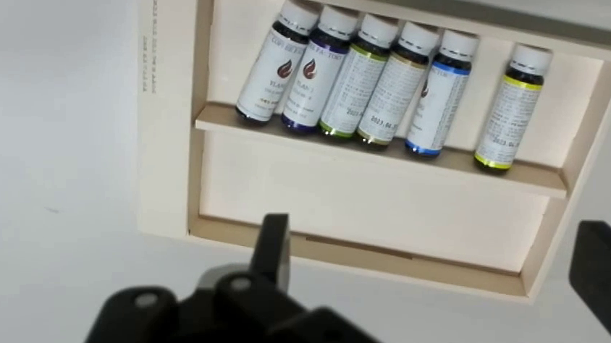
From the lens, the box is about 0.37 meters away.
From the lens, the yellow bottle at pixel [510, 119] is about 0.32 meters away.
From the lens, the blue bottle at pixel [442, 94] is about 0.32 meters away.
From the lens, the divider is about 0.35 meters away.
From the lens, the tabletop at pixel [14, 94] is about 0.36 meters away.
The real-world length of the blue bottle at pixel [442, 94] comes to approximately 0.08 meters.
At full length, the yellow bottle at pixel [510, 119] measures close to 0.08 meters.
